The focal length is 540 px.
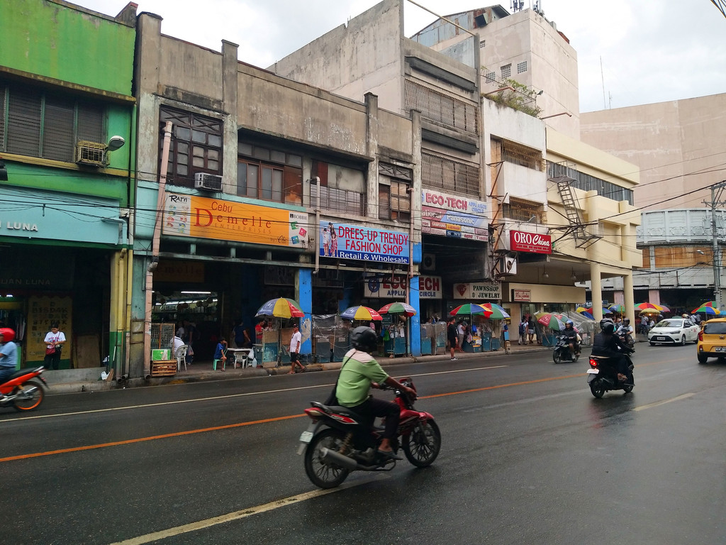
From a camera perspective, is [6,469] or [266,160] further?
[266,160]

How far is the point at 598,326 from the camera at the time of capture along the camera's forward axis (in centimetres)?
3256

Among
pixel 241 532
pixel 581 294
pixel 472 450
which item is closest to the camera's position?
pixel 241 532

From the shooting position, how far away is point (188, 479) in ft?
18.4

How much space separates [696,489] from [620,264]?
39071 mm

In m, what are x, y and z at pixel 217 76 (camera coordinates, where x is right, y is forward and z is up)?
(-5.35, 19.78, 7.17)

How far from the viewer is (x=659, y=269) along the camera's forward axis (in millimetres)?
53656

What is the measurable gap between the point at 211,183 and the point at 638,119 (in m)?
61.1

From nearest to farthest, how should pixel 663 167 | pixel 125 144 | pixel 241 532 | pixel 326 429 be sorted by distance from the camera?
pixel 241 532 → pixel 326 429 → pixel 125 144 → pixel 663 167

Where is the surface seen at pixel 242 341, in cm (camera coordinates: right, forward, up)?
(-482, 2148, -276)

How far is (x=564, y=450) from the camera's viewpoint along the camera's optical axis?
22.2ft

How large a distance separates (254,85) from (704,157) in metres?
59.5

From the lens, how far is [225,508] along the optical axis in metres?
4.75

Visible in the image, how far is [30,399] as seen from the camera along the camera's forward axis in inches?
425

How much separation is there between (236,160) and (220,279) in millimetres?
5216

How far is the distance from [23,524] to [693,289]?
2365 inches

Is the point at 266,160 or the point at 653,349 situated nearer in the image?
the point at 266,160

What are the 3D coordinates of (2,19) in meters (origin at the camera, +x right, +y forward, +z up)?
(-10.33, 15.43, 7.24)

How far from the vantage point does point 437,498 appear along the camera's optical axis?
504 cm

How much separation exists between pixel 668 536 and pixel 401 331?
2052 centimetres

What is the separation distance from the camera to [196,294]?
72.0 feet

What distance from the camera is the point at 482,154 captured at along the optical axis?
100 ft

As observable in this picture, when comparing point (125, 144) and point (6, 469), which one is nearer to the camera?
point (6, 469)
